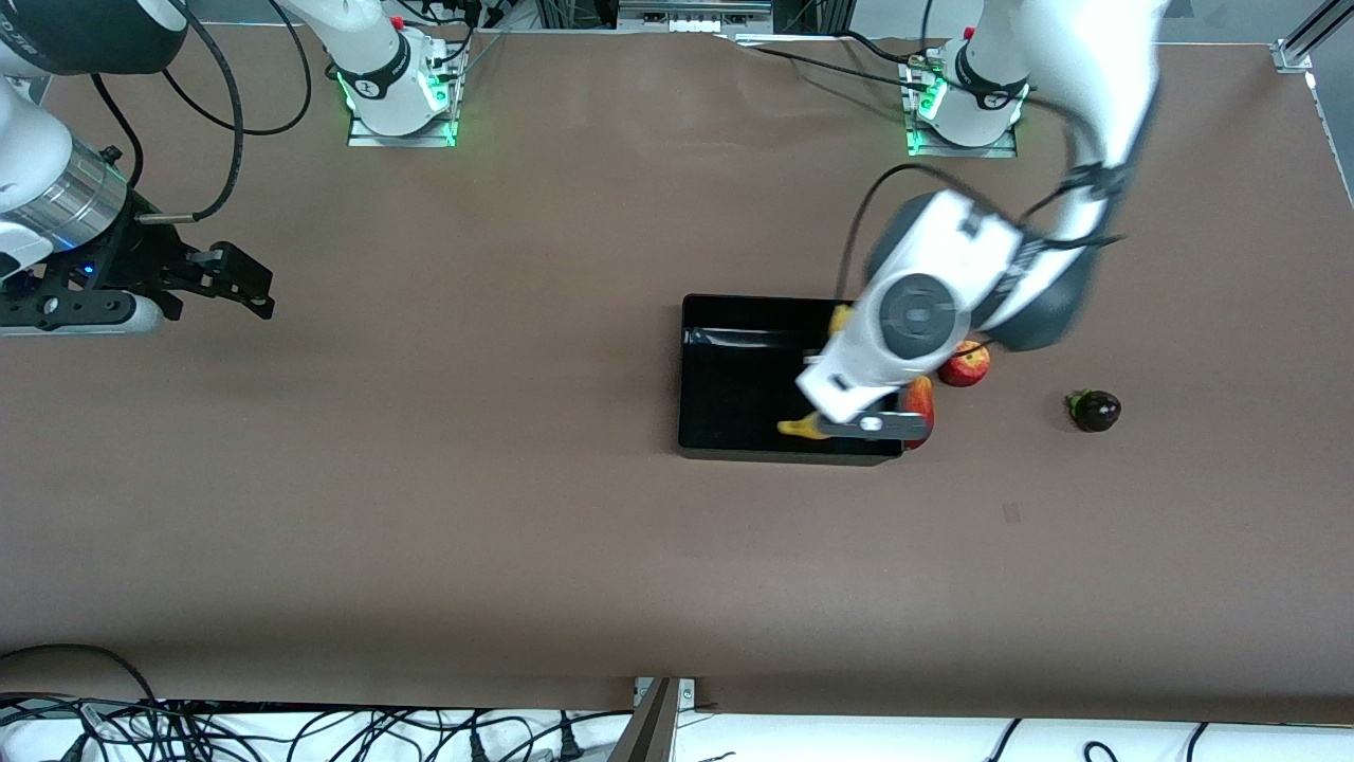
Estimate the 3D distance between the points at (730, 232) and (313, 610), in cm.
87.9
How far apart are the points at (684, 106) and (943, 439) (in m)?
0.74
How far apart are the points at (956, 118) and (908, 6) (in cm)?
130.1
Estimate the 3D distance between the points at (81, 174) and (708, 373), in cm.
79.5
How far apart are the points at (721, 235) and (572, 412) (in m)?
0.40
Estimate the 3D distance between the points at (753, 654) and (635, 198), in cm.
77.3
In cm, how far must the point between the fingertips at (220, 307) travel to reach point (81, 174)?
22.0
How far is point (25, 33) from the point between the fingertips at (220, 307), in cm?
29.8
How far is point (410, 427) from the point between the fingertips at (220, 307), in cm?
43.6
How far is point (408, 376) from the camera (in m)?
1.11
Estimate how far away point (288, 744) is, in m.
0.95
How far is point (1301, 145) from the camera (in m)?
1.26
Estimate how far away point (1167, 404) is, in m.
1.10
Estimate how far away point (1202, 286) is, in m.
1.17
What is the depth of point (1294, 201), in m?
1.22
